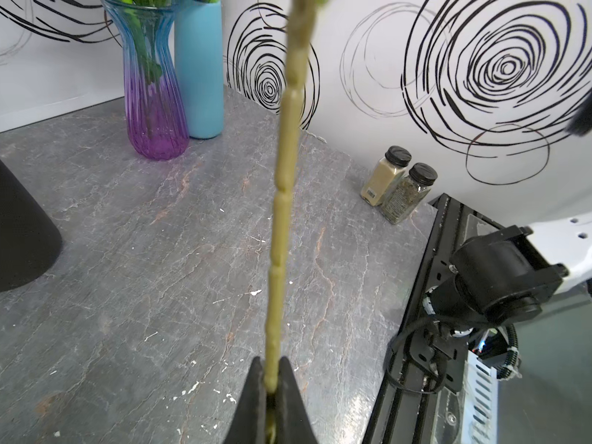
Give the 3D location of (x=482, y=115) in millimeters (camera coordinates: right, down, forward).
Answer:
(349, -189, 512)

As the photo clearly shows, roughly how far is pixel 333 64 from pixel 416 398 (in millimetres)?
610

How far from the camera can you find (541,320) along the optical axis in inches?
17.75

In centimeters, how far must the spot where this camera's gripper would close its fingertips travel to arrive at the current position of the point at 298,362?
23.5

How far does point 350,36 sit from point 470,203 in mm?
435

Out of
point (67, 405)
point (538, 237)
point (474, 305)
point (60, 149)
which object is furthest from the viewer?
point (60, 149)

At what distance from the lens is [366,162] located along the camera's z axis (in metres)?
0.67

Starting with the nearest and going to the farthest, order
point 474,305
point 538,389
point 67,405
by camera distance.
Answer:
1. point 67,405
2. point 474,305
3. point 538,389

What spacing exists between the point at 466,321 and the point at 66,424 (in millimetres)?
454

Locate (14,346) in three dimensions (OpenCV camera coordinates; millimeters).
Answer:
(-294, 121, 228)

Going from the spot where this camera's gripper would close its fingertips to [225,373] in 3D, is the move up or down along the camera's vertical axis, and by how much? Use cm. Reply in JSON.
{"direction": "down", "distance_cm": 10.9}

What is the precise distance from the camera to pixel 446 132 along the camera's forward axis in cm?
55.5

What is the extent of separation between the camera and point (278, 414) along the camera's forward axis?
0.07 metres

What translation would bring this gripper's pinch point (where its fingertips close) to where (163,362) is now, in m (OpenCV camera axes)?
(-0.138, 0.094, 0.166)

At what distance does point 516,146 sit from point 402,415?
1.626ft

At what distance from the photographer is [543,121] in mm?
478

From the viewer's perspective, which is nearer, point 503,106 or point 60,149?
point 60,149

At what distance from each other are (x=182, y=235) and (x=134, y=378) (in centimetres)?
18.0

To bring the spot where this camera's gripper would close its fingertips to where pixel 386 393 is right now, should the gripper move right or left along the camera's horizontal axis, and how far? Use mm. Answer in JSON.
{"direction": "right", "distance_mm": 117}

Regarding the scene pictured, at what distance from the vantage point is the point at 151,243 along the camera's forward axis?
0.34 m

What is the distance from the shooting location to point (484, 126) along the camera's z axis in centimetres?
52.0

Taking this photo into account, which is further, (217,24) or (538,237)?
(217,24)

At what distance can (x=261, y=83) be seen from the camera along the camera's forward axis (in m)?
0.71

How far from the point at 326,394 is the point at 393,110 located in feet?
1.77

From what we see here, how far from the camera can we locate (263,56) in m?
0.66

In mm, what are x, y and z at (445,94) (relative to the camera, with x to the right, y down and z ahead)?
(289, -234, 522)

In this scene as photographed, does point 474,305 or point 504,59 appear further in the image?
point 504,59
